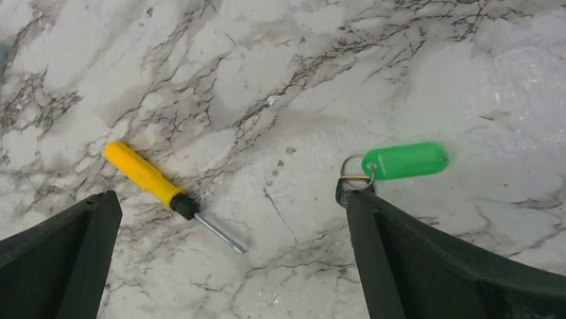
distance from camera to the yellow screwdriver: 33.6 centimetres
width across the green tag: 1.9 centimetres
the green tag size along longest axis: 4.9 centimetres
